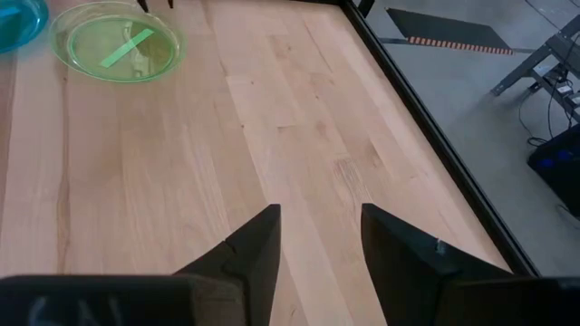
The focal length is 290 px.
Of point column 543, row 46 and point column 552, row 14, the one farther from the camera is point column 552, row 14.
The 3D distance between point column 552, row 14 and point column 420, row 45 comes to two hundred fifty-three centimetres.
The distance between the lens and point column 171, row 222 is twenty-nine centimetres.
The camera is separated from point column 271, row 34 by fifty centimetres.
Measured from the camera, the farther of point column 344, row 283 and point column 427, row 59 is point column 427, row 59.
